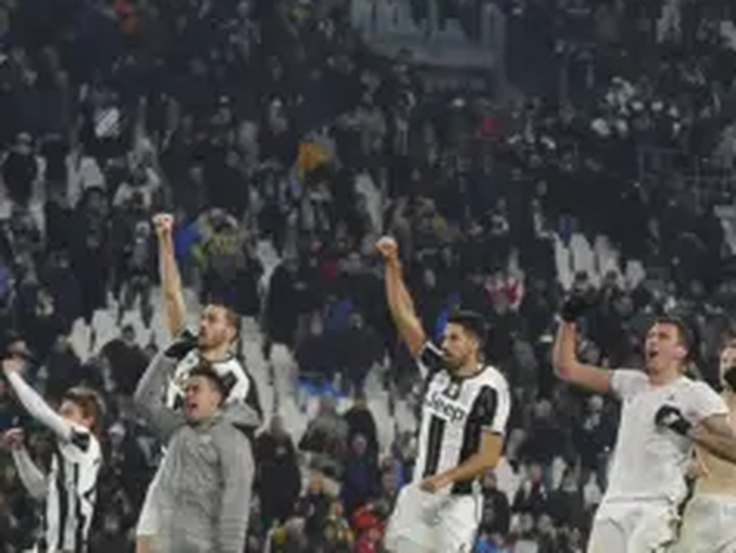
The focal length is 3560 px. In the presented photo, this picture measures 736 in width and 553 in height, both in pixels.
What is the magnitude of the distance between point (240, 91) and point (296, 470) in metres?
9.53

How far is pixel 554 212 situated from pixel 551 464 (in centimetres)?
605

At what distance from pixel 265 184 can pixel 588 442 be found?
5965 mm

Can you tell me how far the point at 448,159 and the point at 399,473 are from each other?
7887mm

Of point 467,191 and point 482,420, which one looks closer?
point 482,420

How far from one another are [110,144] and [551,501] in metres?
7.97

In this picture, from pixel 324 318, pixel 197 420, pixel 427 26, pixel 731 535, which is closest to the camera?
pixel 197 420

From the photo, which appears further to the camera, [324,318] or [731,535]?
[324,318]

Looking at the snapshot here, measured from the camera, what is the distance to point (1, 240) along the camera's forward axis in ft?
137

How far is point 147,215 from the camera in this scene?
141ft

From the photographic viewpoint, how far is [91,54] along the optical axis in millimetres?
45784

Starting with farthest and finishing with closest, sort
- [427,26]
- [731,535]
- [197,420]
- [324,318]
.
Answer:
[427,26] > [324,318] > [731,535] > [197,420]

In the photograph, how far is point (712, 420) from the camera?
81.2 ft

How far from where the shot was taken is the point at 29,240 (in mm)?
41884

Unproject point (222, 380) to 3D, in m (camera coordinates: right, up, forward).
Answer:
(-0.92, -0.66, 22.51)

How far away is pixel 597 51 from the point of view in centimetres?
5112

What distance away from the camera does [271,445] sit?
38.5m

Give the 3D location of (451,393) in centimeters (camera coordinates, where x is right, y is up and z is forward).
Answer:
(60, -83, 2531)

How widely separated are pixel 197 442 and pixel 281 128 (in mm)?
23887

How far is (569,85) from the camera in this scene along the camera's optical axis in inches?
1994

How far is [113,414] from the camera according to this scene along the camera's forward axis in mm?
38466

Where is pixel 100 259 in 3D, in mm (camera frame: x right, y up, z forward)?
(-3118, 200, 41816)

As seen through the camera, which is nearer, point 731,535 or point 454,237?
point 731,535
